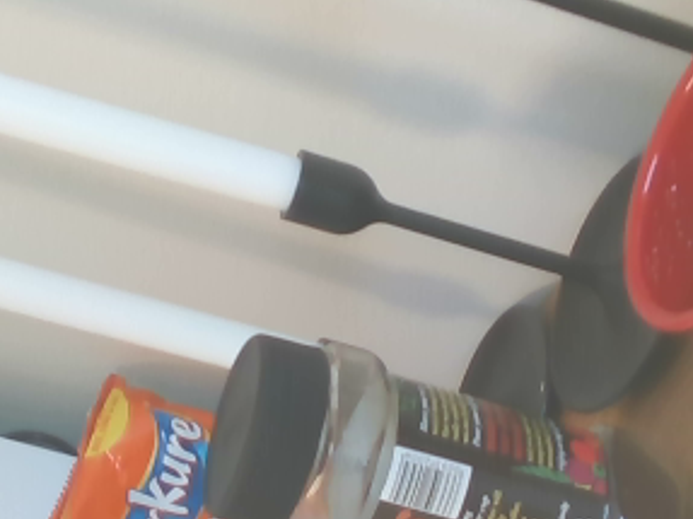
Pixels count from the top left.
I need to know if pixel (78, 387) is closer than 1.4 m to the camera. yes
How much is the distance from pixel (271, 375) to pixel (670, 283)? ~0.129 m
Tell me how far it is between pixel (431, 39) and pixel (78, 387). ~0.324 m
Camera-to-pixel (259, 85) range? ~0.641 m
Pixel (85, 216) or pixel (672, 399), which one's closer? pixel (672, 399)
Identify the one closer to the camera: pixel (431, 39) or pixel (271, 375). pixel (271, 375)
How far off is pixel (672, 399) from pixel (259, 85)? ~0.224 m
